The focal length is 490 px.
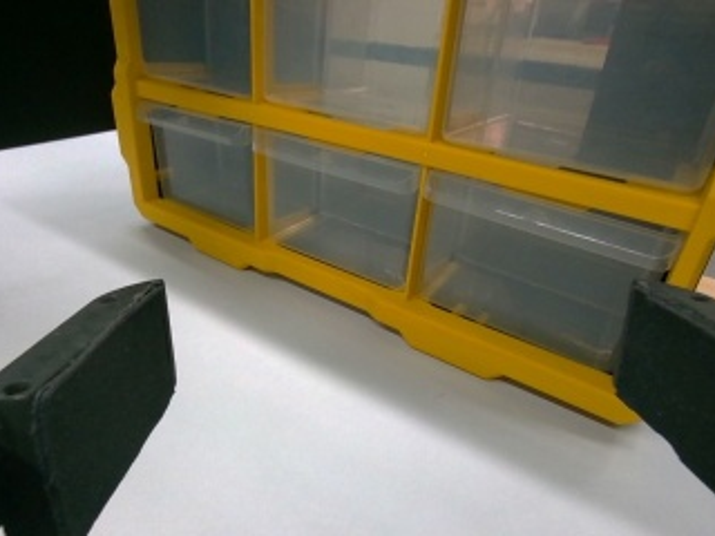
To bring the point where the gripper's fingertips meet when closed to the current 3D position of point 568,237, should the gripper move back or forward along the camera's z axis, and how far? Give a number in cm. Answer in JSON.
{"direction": "forward", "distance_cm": 10.6}

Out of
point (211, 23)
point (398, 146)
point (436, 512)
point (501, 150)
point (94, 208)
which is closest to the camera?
point (436, 512)

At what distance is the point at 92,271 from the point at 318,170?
0.183 meters

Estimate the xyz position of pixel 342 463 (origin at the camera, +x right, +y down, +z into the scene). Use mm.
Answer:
(-6, 86, 213)

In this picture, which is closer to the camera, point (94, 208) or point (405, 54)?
point (405, 54)

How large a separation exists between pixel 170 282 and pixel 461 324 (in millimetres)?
199

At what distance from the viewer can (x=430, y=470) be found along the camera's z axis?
213 millimetres

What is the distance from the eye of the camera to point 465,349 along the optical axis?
0.871 ft

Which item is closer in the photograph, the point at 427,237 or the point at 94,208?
the point at 427,237

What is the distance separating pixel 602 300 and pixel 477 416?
83mm

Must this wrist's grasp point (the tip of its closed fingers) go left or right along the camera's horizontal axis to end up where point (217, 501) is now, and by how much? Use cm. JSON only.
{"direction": "left", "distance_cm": 6.3}

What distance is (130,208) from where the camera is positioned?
439 millimetres

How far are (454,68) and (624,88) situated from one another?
73 millimetres

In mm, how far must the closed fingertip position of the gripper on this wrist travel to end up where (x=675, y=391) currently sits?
57

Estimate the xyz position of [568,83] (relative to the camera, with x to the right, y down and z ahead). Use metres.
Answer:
(0.090, -0.079, 0.208)

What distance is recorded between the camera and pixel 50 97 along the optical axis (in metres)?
0.748

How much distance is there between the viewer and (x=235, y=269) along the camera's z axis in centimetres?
35.6

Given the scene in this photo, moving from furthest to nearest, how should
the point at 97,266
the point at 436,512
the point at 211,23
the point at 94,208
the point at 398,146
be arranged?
the point at 94,208 > the point at 97,266 > the point at 211,23 > the point at 398,146 > the point at 436,512

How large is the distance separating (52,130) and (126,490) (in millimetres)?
759

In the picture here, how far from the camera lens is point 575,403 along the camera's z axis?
242 millimetres

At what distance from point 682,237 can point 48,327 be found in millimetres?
328

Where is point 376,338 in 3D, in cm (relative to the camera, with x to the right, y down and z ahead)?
(1.1, 4.2, 29.4)

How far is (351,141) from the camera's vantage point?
269 millimetres

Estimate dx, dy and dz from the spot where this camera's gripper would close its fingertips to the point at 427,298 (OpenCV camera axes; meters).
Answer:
(0.034, 0.011, 0.175)

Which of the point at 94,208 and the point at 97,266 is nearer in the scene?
the point at 97,266

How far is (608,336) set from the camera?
237mm

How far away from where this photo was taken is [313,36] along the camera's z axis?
270 mm
